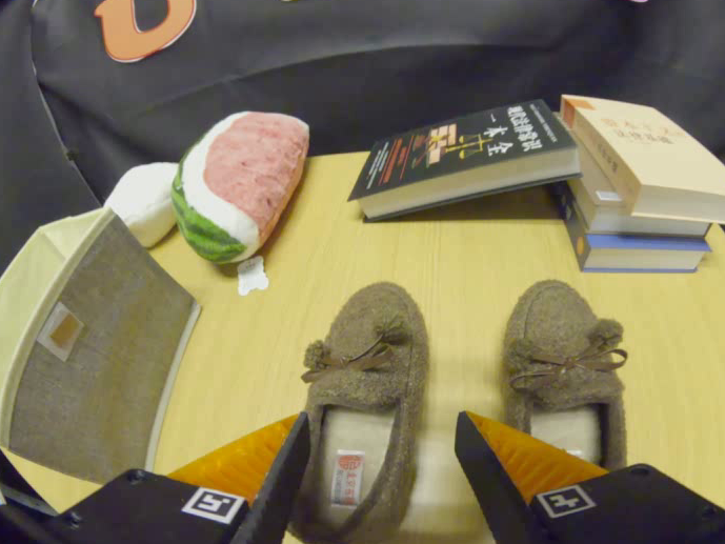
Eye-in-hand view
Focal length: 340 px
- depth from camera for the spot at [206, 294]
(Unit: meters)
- Approx. 0.369m
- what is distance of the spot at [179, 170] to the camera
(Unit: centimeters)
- Approx. 34.4cm
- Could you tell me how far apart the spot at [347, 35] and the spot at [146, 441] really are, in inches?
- Approx. 29.0in
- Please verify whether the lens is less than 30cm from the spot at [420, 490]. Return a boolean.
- True
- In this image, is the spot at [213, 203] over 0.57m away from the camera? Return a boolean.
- False
